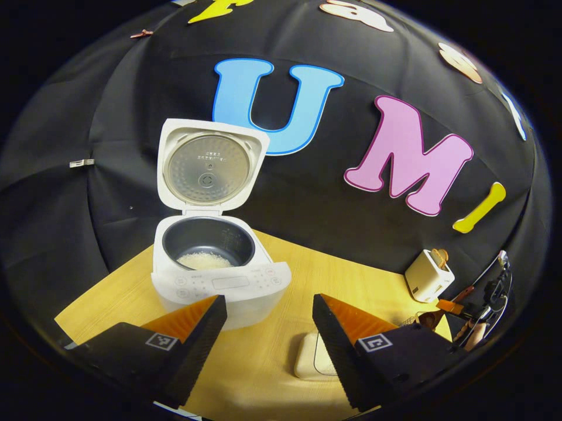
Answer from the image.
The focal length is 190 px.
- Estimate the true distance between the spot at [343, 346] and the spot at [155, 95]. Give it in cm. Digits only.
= 77.1
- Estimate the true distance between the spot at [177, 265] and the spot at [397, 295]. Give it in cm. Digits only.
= 74.4
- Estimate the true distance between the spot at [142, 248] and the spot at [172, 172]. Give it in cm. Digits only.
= 57.3
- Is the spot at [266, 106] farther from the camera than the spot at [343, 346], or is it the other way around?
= spot at [266, 106]
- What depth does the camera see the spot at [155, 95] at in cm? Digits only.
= 40.7
